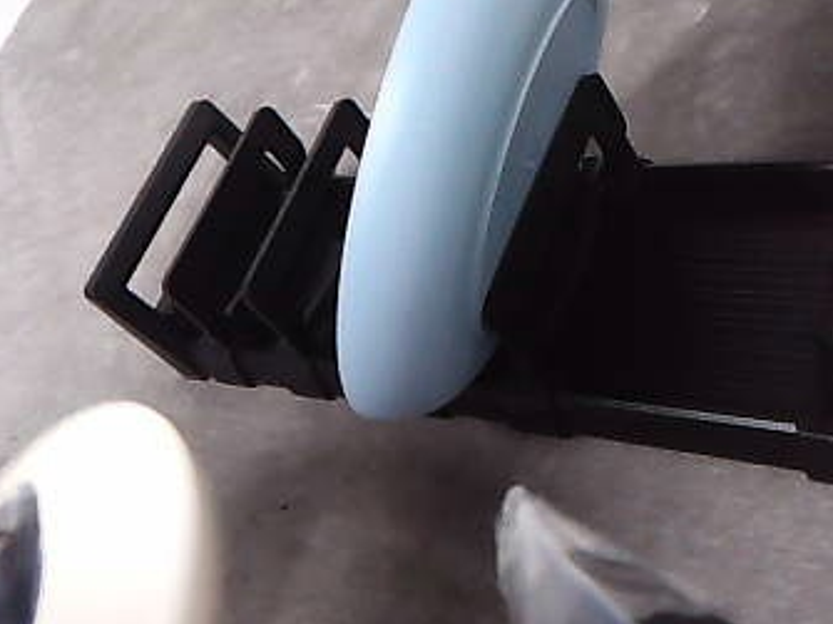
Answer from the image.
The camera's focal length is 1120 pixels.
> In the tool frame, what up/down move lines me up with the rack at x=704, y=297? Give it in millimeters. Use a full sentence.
In the tool frame, the vertical correction needed to align with the rack at x=704, y=297 is 71 millimeters down.
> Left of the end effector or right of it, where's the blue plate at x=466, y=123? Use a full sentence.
To reach the blue plate at x=466, y=123, the hand has to go right.
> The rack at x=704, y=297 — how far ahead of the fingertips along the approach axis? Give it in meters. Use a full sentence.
Ignoring sideways offset, the rack at x=704, y=297 is ahead of the fingertips along the gripper's pointing direction by 0.266 meters.
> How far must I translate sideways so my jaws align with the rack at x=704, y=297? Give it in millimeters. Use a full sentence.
Measured left/right from the fingertips, the rack at x=704, y=297 sits 156 millimeters to the right.
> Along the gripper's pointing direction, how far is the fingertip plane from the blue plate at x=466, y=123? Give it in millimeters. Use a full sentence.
Projected onto the approach axis, the distance from the fingertips to the blue plate at x=466, y=123 comes to 181 millimeters.
